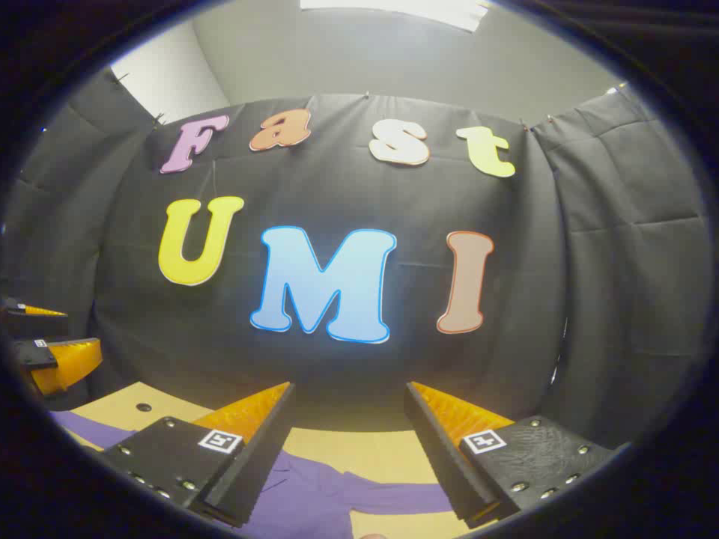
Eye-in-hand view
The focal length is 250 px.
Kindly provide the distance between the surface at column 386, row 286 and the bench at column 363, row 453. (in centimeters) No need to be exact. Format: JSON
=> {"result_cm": 52}
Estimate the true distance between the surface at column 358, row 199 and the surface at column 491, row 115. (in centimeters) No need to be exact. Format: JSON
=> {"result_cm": 92}
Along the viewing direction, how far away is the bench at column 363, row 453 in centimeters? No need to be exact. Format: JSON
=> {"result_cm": 45}
